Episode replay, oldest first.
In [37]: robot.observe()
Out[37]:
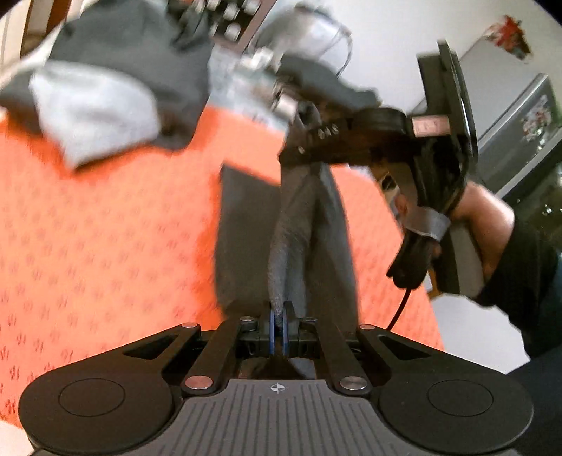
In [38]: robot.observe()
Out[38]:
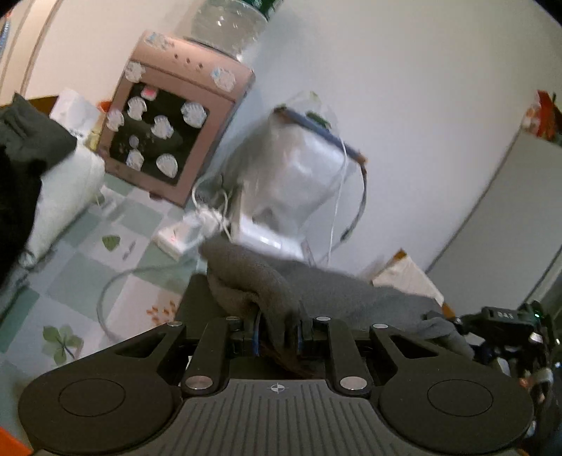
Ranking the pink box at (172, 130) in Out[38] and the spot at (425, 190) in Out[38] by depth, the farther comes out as the spot at (425, 190) in Out[38].
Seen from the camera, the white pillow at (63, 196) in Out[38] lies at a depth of 26.5 cm.
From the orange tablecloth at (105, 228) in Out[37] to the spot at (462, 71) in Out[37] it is 175.9 cm.
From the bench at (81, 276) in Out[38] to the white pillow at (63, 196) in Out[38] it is 11.3 cm.
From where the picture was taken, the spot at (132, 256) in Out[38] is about 36.9 cm away.
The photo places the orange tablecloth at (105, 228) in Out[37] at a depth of 22.4 cm.
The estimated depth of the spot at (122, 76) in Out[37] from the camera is 24.9 cm.
